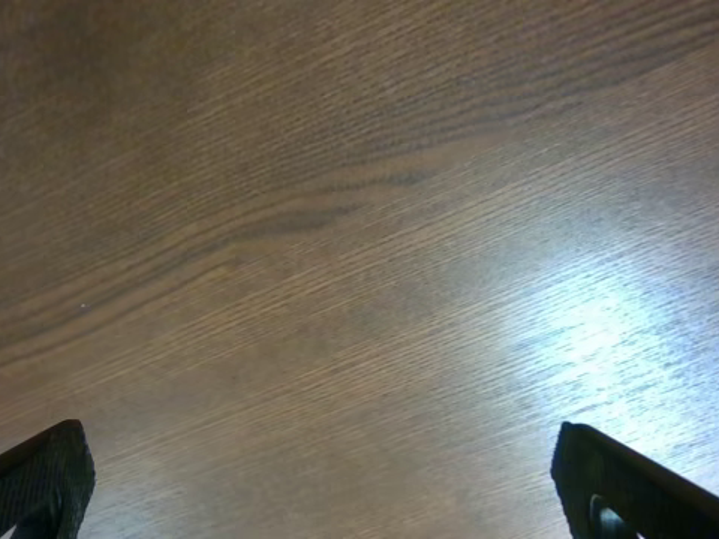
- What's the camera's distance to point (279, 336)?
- About 24.7 cm
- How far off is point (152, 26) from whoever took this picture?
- About 20.5 cm
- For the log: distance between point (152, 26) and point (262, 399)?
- About 18.7 cm
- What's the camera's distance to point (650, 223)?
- About 24.4 cm
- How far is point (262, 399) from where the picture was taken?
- About 25.7 cm
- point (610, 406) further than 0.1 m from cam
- Yes
